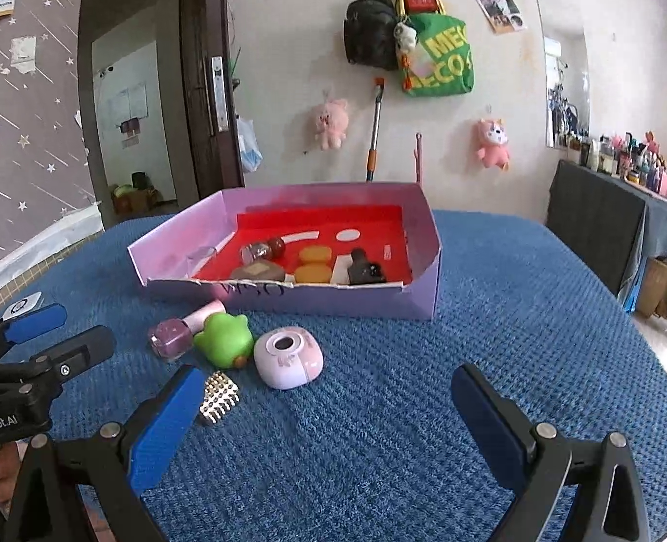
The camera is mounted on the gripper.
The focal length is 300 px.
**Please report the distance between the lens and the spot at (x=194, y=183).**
The depth is 148.5 cm.

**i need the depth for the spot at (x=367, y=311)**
Depth: 25.2 cm.

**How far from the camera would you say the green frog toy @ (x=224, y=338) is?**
It's roughly 20.3 cm from the lens.

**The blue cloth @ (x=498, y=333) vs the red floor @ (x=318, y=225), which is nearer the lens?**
The blue cloth is the nearer one.

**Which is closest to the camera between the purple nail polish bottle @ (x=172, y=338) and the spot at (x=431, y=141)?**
It's the purple nail polish bottle @ (x=172, y=338).

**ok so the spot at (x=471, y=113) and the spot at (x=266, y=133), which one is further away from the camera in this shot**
The spot at (x=266, y=133) sits farther back.

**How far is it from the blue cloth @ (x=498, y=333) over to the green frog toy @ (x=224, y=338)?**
Approximately 21.9 cm.

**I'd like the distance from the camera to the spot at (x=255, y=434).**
It's about 16.1 cm away.

